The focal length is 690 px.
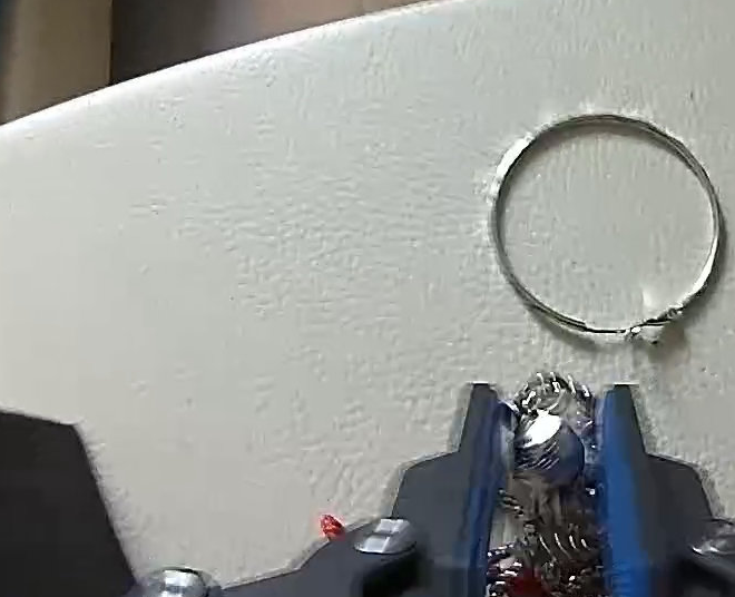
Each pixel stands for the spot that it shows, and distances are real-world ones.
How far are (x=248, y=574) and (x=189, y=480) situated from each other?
0.02 m

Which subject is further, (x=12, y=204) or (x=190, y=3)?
(x=190, y=3)

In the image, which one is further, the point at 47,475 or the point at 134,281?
the point at 134,281

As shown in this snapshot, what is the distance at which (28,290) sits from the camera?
0.514 ft

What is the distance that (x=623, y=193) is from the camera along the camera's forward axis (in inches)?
5.48

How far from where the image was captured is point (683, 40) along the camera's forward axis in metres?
0.14

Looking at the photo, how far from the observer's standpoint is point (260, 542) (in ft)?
0.44

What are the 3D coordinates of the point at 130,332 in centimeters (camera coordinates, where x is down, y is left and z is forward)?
(0.8, 5.4, 15.0)

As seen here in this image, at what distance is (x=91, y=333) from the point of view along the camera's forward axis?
15.1 cm

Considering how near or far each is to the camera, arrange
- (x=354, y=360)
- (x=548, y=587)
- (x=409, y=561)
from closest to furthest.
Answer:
(x=409, y=561) < (x=548, y=587) < (x=354, y=360)

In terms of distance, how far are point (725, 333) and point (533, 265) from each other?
0.04m

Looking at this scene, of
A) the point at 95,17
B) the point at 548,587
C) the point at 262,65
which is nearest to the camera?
the point at 548,587

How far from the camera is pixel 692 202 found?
5.35 inches

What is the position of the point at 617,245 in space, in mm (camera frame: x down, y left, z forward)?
(-11, -52, 137)

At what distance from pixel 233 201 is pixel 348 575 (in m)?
0.10

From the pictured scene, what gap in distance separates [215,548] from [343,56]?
115mm

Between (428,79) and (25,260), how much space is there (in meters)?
0.11

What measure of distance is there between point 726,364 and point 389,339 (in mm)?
70

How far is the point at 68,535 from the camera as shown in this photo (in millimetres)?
121

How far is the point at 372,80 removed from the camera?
15.6cm

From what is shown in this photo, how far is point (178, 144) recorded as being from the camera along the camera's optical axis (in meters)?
0.16

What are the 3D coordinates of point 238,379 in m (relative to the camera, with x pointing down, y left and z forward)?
(0.017, 0.028, 0.143)

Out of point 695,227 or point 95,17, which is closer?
point 695,227
